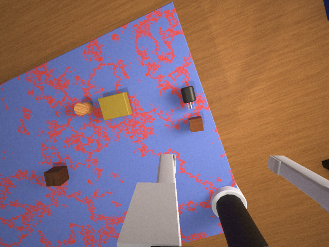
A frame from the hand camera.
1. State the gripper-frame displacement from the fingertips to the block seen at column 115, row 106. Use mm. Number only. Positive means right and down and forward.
[-173, -26, +262]
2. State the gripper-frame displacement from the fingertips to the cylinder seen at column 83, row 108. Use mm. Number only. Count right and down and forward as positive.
[-250, -20, +261]
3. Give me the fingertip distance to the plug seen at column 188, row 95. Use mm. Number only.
251
